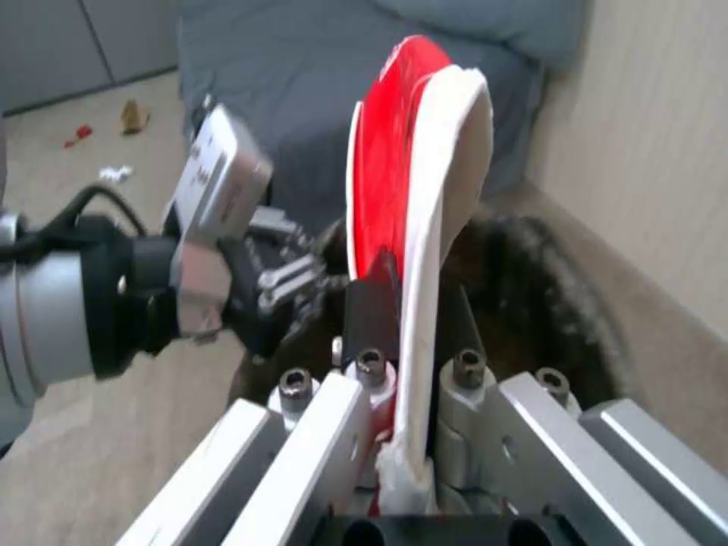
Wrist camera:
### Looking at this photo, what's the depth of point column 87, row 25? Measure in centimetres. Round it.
160 cm

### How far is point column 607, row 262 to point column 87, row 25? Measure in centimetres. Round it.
207 cm

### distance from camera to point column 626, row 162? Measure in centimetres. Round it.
76 cm

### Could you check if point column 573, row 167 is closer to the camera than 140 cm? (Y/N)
Y

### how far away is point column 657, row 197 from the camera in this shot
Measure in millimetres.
721 mm

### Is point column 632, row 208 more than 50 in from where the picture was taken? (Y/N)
N

